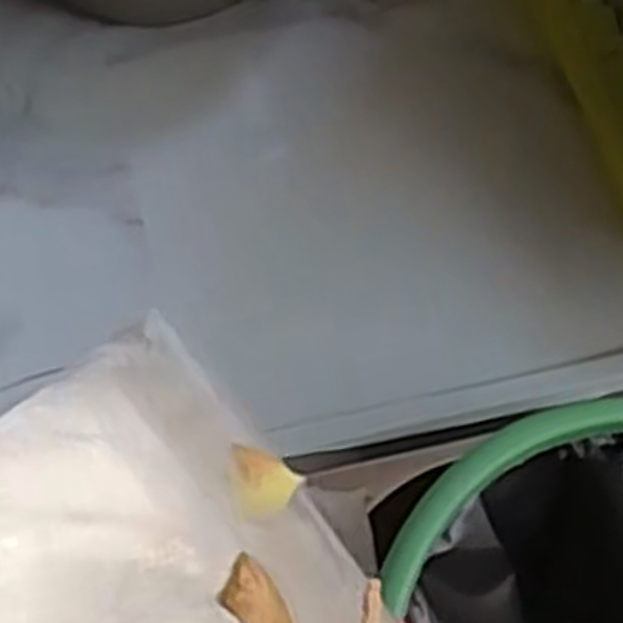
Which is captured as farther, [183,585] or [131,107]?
[131,107]

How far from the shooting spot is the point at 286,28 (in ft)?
2.281

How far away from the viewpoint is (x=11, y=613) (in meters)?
0.197

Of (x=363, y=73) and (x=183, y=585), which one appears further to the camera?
(x=363, y=73)

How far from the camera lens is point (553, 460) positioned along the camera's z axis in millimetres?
448

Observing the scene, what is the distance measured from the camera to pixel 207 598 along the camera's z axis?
9.00 inches

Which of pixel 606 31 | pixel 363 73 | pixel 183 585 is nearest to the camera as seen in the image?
pixel 183 585

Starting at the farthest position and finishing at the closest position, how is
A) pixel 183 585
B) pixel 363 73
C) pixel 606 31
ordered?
pixel 363 73 → pixel 606 31 → pixel 183 585

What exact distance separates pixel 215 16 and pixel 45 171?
0.158 meters

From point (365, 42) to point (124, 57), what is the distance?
156mm

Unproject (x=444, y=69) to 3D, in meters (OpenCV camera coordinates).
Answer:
(0.087, -0.158, 0.692)

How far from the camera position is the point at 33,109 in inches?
26.40

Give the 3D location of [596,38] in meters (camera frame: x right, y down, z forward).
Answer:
(0.167, -0.160, 0.620)

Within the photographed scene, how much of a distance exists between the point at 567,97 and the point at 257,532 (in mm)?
488

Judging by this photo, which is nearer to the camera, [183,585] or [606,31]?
[183,585]

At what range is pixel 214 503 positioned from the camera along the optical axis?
239 millimetres

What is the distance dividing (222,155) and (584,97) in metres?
0.223

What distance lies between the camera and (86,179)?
637 millimetres

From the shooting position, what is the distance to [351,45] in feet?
2.285

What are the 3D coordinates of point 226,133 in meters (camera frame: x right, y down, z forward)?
(-0.052, -0.109, 0.655)

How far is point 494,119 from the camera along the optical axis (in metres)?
0.681

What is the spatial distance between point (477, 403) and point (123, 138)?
27.7cm

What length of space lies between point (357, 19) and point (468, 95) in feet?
0.292
